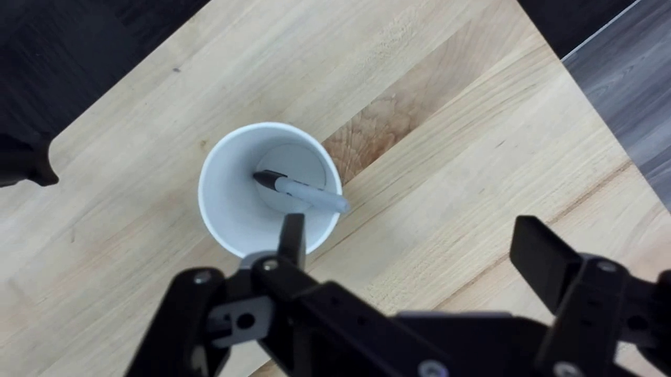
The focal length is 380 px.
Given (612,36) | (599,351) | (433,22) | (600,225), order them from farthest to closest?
(612,36) → (600,225) → (433,22) → (599,351)

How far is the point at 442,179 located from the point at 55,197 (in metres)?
0.348

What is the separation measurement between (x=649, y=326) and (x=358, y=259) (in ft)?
0.827

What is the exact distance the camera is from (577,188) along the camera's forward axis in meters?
0.344

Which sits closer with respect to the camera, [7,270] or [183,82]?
[183,82]

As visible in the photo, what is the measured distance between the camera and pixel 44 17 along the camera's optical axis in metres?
1.169

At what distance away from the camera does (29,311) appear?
1.184ft

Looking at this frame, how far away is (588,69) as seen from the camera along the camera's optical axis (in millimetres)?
1182

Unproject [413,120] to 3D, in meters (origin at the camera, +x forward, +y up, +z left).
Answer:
(0.337, 0.061, -0.066)

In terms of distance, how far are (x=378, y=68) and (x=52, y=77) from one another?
1288 mm

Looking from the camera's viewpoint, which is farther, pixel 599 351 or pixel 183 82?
pixel 183 82

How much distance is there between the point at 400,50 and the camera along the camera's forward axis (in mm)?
330

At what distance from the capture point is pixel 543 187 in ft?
1.129

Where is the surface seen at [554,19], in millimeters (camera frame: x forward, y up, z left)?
(1162, 514, -653)

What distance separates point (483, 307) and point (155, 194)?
318 millimetres

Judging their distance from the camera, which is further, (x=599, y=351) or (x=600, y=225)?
(x=600, y=225)

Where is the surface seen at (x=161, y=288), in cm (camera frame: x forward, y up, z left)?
(35.7, -9.2, 16.3)

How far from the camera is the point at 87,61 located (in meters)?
1.190

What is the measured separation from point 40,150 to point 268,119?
0.534 ft

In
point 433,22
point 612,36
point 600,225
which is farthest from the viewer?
point 612,36

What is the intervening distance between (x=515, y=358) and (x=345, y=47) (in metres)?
0.295

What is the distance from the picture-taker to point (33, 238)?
0.352 m

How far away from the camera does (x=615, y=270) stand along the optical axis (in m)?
0.113
